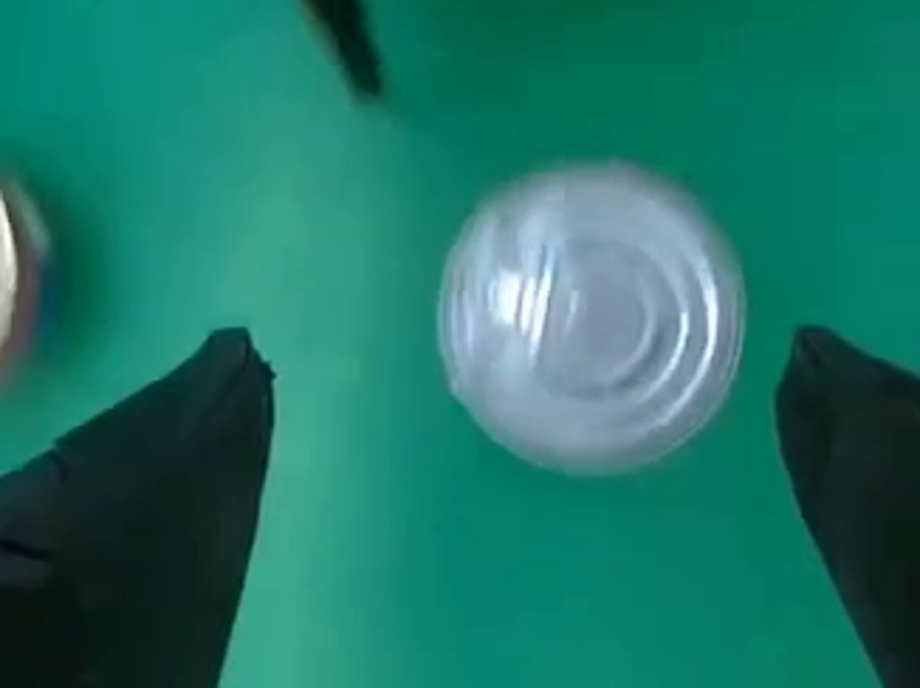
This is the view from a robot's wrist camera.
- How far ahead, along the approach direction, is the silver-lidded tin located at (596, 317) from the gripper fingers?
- 13.7 cm
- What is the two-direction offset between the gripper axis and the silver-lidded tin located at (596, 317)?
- right: 3.4 cm, down: 5.8 cm
